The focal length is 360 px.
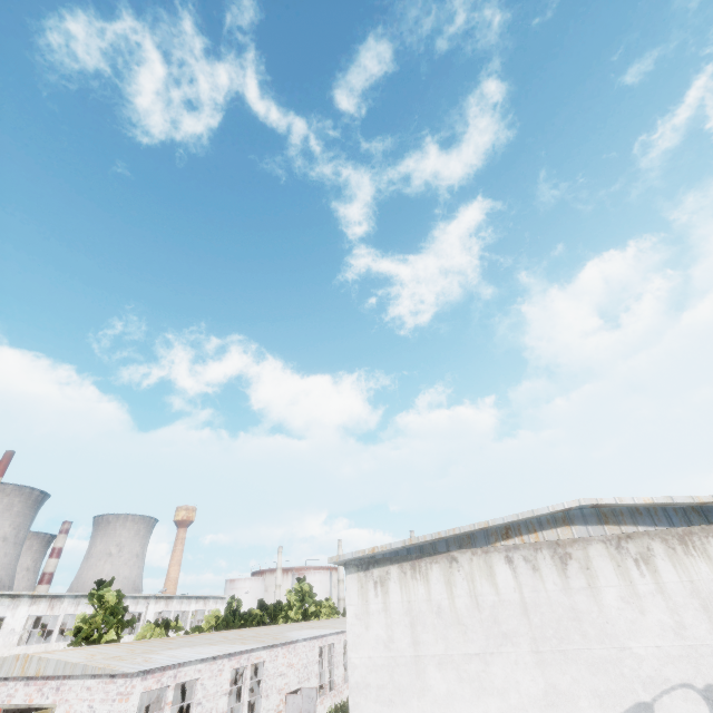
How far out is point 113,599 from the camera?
3028 cm

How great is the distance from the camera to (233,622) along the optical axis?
139ft

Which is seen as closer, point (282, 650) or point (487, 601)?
point (487, 601)

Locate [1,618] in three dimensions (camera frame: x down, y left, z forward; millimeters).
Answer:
(35210, 47619, 47844)

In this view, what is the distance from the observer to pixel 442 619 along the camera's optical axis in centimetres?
1120

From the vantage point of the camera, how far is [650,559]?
10.4 metres

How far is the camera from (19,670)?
15.7 m

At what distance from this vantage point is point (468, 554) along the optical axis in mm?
11922

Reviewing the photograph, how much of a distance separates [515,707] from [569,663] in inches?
75.3

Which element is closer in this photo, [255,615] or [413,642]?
[413,642]

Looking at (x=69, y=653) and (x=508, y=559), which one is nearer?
(x=508, y=559)

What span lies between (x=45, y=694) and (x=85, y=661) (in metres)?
1.78

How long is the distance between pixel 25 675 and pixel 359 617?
51.7 ft

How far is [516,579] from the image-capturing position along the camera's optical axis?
11156mm

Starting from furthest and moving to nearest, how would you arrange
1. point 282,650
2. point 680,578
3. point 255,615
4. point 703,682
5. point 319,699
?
point 255,615 > point 319,699 > point 282,650 > point 680,578 > point 703,682

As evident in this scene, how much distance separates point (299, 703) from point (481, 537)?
69.5ft

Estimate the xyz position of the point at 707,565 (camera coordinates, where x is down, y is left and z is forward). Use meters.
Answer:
(5.85, -9.85, 9.99)

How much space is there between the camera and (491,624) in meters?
10.8

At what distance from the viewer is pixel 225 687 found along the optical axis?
61.8ft

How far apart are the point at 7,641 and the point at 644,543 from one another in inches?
2218

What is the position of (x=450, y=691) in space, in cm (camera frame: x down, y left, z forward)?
(965, -271, 1027)

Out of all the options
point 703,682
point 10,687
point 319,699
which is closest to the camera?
point 703,682

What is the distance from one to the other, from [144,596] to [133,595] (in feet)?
8.18
